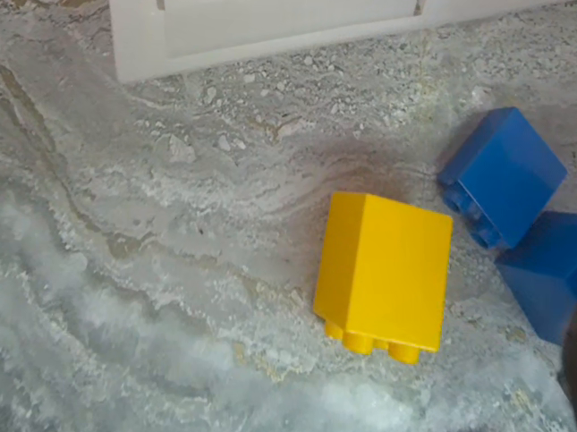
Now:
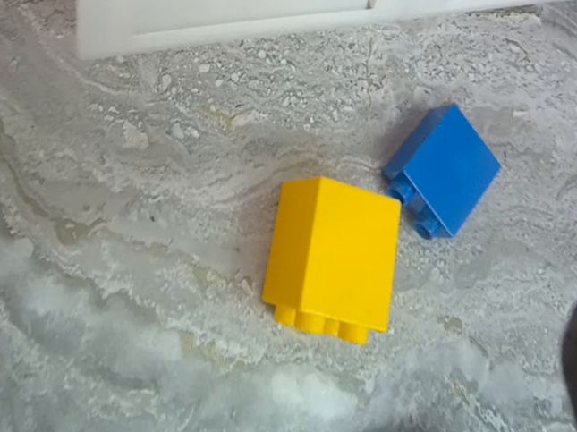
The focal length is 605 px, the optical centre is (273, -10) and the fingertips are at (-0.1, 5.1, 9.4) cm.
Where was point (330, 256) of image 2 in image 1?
[376, 275]
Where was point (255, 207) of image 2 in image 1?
[304, 218]
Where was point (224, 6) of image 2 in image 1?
[261, 24]
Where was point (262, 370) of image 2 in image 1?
[314, 380]
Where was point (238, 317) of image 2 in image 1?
[288, 327]
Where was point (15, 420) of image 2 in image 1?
[77, 425]
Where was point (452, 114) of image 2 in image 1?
[511, 117]
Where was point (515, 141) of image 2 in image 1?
out of view
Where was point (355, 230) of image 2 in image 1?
[403, 248]
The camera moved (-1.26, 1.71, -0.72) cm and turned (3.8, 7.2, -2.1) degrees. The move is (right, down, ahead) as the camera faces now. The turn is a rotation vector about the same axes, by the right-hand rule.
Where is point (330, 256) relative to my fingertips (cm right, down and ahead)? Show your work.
Match in image 1: (376, 275)
Lens distortion: small
Corrected for the turn = (376, 275) rotated by (-3.8, -7.2, 2.1) degrees = (290, 324)
Parallax in y = 324 - 256 = 68 px
Pixels from centre = 324 - (-10) = 334 px
Depth = (focal length * move down - pixels from centre * move ahead) / parallax = (605 * 1.71 - 334 * (-0.72)) / 68 = (1034.55 - (-240.48)) / 68 = 1275.03 / 68 = 18.8 cm
Right of the camera ≈ 1.8 cm
Down from the camera ≈ 7.7 cm
From the fingertips = (right, down, depth) - fingertips = (1.8, 7.7, 18.8) - (-0.1, 5.1, 9.4) = (1.9, 2.6, 9.4) cm
Between the fingers? no
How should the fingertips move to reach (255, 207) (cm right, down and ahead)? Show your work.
Match in image 1: (304, 218)
Lens distortion: small
Corrected for the turn = (304, 218) rotated by (-3.8, -7.2, 2.1) degrees = (218, 265)
Parallax in y = 265 - 207 = 58 px
Pixels from centre = 265 - (-10) = 275 px
Depth = (focal length * move down - pixels from centre * move ahead) / parallax = (605 * 1.71 - 275 * (-0.72)) / 58 = (1034.55 - (-198)) / 58 = 1232.55 / 58 = 21.3 cm
Right of the camera ≈ -0.6 cm
Down from the camera ≈ 7.1 cm
From the fingertips = (right, down, depth) - fingertips = (-0.6, 7.1, 21.3) - (-0.1, 5.1, 9.4) = (-0.5, 2.0, 11.9) cm
Between the fingers? no
